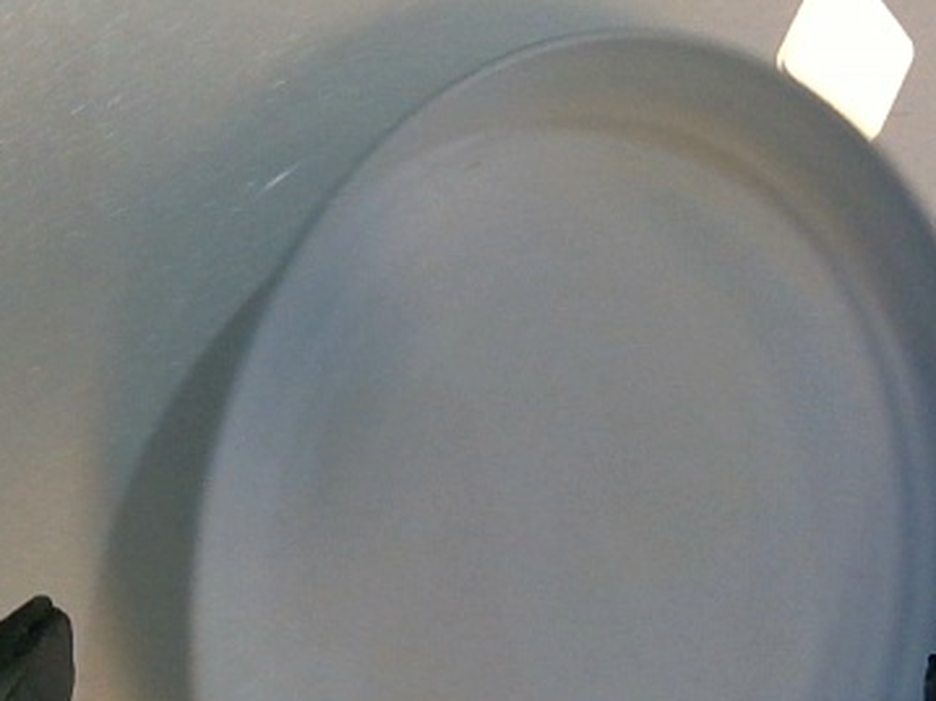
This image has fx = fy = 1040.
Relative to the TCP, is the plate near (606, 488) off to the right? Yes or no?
yes
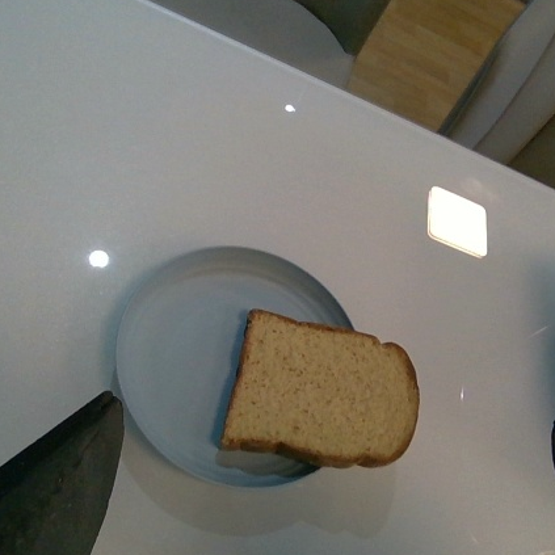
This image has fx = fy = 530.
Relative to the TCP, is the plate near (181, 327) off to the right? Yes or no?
no
